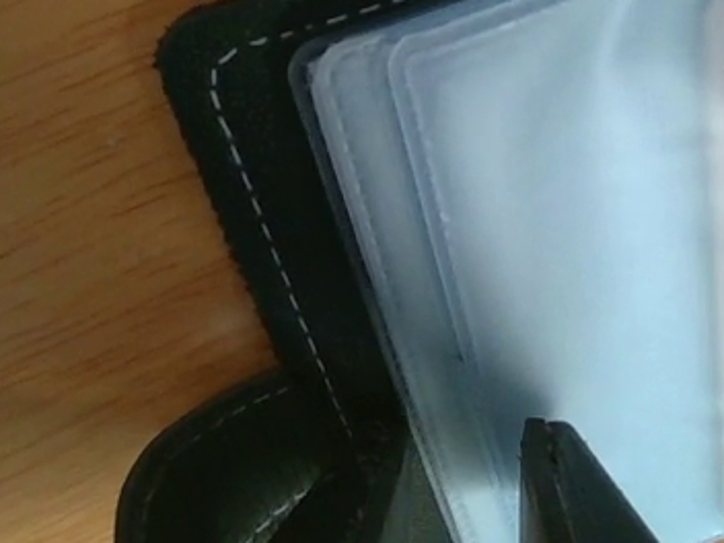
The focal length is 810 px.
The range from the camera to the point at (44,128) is 73 mm.
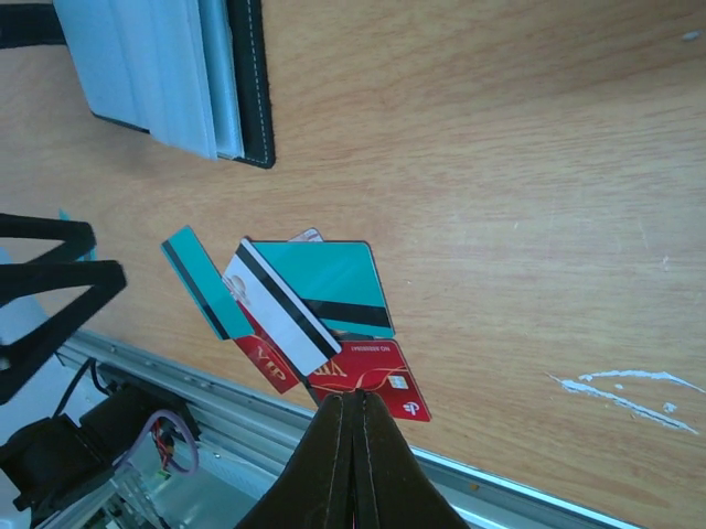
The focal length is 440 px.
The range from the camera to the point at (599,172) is 131 mm.
